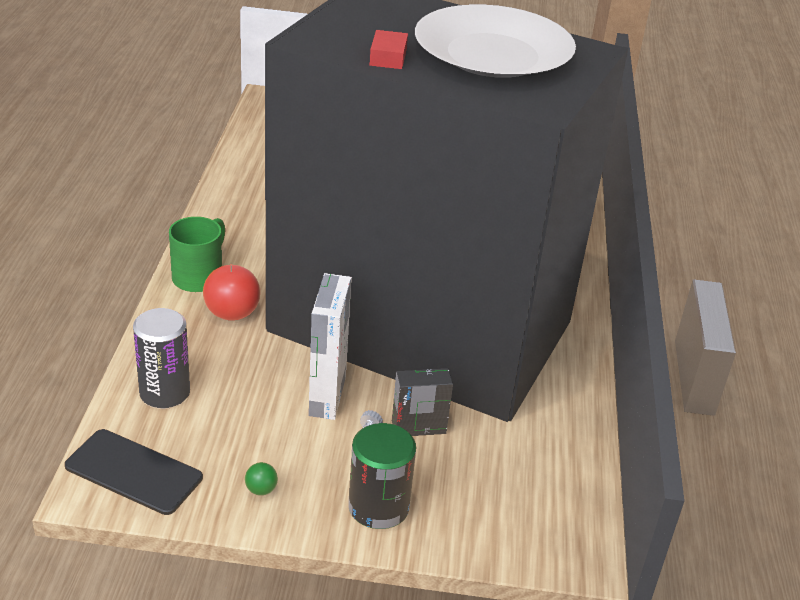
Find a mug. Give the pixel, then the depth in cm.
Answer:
(195,257), 161.9 cm

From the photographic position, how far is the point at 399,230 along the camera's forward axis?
1.39 metres

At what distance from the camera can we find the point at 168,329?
139.6cm

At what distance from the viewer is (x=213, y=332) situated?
158.7cm

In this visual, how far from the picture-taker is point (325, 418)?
146.5 cm

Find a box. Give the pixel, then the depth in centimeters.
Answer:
[329, 345], 138.8 centimeters

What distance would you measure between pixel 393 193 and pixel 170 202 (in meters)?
2.08

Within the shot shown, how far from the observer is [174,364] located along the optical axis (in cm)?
141.5

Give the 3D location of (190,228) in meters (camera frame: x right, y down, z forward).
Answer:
(-0.314, -0.107, 1.672)

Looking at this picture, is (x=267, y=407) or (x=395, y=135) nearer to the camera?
(x=395, y=135)

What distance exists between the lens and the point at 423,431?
4.752 feet

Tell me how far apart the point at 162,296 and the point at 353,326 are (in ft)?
1.04

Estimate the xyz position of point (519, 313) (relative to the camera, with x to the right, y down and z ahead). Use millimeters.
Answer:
(147, 17, 1377)

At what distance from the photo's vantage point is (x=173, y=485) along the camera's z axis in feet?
4.41

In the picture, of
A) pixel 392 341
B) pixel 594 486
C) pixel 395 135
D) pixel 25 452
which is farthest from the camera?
pixel 25 452

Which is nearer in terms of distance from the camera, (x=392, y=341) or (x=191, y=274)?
(x=392, y=341)

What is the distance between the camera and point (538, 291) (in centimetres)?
137.3

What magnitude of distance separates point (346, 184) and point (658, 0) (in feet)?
12.55

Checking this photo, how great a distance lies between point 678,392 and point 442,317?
60.35 inches
